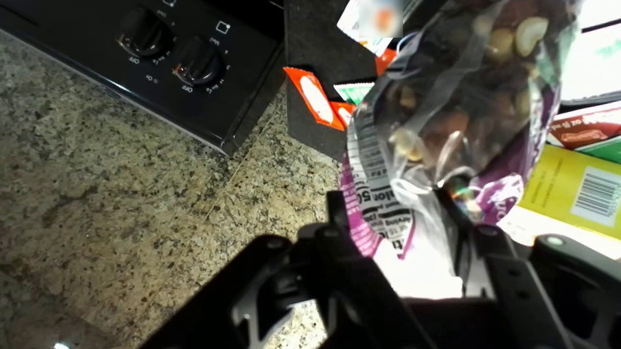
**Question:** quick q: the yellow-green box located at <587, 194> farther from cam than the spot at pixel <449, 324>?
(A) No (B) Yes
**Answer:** B

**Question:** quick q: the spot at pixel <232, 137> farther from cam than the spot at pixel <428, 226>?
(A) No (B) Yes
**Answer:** B

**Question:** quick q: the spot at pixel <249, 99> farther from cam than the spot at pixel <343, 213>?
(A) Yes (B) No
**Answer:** A

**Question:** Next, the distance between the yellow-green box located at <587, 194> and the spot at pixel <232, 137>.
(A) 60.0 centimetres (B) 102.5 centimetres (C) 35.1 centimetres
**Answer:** C

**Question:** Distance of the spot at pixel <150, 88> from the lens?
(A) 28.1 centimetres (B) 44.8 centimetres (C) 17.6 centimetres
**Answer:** B

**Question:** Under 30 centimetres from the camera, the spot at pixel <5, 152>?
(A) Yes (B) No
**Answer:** B

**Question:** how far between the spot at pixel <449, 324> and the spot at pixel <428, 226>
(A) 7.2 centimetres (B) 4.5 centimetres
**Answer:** A

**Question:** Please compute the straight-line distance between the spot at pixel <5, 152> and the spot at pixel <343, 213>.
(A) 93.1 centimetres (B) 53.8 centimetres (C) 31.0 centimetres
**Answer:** B

